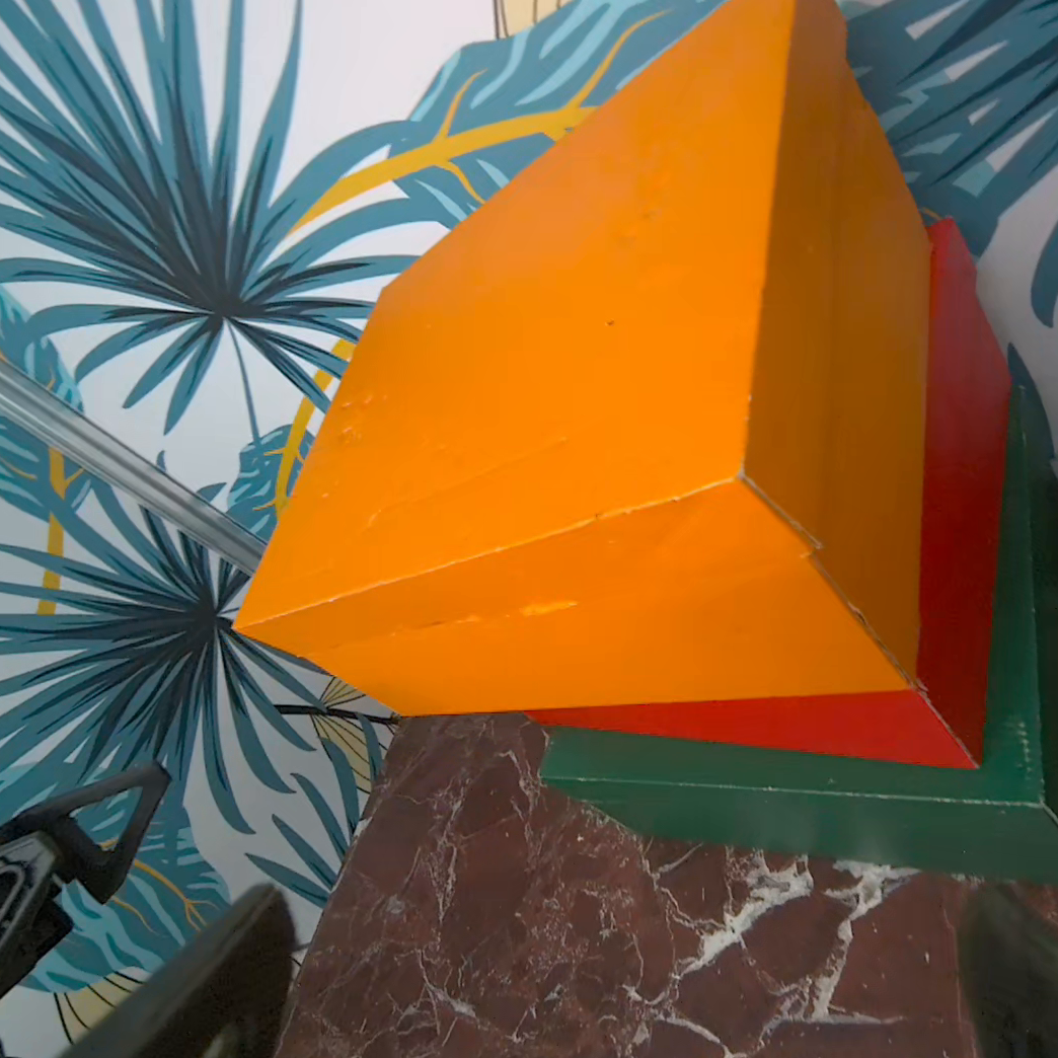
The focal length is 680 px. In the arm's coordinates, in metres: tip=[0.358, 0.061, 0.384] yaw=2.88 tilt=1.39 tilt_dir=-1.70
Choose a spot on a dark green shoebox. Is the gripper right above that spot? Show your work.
Dark green shoebox: pixel (998, 822)
Where the gripper would land: below the picture
Offset right in the picture ≈ 0.018 m
Offset up in the picture ≈ 0.130 m
Picture right, in the arm's axes = (cos(yaw), sin(yaw)) = (cos(2.88), sin(2.88)) = (-0.966, 0.259)
Picture up, in the arm's axes = (-sin(yaw), cos(yaw)) = (-0.259, -0.966)
Move = offset right × picture right + offset up × picture up = 0.018 × (-0.966, 0.259) + 0.130 × (-0.259, -0.966) = (-0.051, -0.121) m
Goal = tip + move = (0.358, 0.061) + (-0.051, -0.121) = (0.307, -0.060) m
Distance to move = √((-0.051)² + (-0.121)²) = 0.131 m
Lined up (within 0.02 m)? 0.131 ≥ 0.02, so no
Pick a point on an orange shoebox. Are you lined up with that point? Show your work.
Orange shoebox: pixel (607, 505)
Where the gripper would land: below the picture
Offset right in the picture ≈ -0.017 m
Offset up in the picture ≈ 0.118 m
Picture right, in the arm's axes = (cos(yaw), sin(yaw)) = (cos(2.88), sin(2.88)) = (-0.966, 0.259)
Picture up, in the arm's axes = (-sin(yaw), cos(yaw)) = (-0.259, -0.966)
Move = offset right × picture right + offset up × picture up = -0.017 × (-0.966, 0.259) + 0.118 × (-0.259, -0.966) = (-0.014, -0.118) m
Goal = tip + move = (0.358, 0.061) + (-0.014, -0.118) = (0.344, -0.057) m
Distance to move = √((-0.014)² + (-0.118)²) = 0.119 m
Lined up (within 0.02 m)? 0.119 ≥ 0.02, so no
